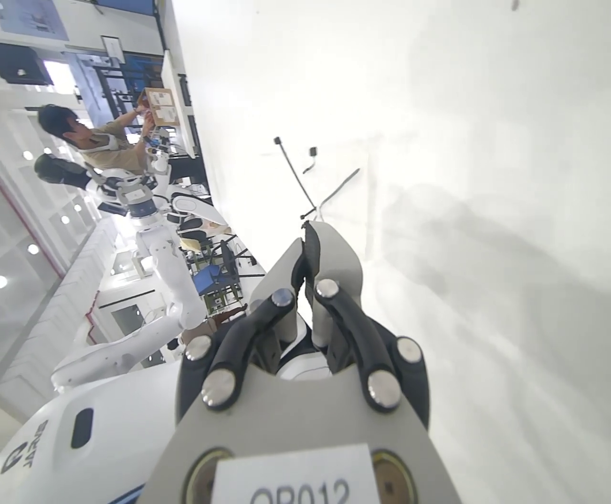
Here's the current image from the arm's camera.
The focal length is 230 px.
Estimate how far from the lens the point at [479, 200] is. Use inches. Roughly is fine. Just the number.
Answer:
4
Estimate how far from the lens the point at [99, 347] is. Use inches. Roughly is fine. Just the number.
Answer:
23
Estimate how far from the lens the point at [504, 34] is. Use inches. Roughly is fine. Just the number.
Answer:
3
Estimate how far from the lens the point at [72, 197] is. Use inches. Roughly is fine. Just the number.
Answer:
182
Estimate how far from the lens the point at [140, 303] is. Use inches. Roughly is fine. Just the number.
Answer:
192
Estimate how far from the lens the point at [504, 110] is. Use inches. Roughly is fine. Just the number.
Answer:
3
